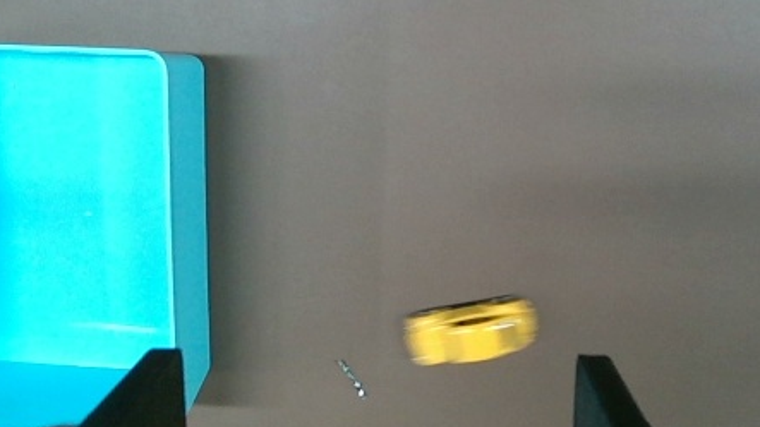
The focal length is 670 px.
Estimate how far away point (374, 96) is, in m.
0.580
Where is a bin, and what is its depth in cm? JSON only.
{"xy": [187, 220], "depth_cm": 55.2}
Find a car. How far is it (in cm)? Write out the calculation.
Position in the image: (470, 333)
Opposite edges: (466, 304), (477, 363)
Size in the image = √((477 − 466)² + (363 − 304)²) = 60 px
Real size ≈ 5.2 cm
Distance from the camera = focal length × real size / size in the image = 670 × 5.2 / 60 = 58.1 cm
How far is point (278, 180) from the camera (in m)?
0.598
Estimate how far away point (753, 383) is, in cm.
61.6
